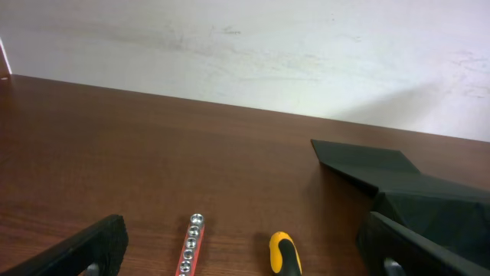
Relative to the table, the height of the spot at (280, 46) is 15.5 centimeters.
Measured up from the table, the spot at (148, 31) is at 14.3 centimeters.
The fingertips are 16.8 centimeters off the table.
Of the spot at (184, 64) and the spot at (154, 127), the spot at (154, 127) is lower.
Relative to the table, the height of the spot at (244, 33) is 17.0 centimeters.
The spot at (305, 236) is 0.0 centimeters above the table.
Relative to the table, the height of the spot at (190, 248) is 2.2 centimeters.
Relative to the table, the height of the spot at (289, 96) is 4.3 centimeters.
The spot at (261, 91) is 4.6 centimeters above the table.
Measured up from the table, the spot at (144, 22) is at 16.1 centimeters.
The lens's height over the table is 24.5 centimeters.
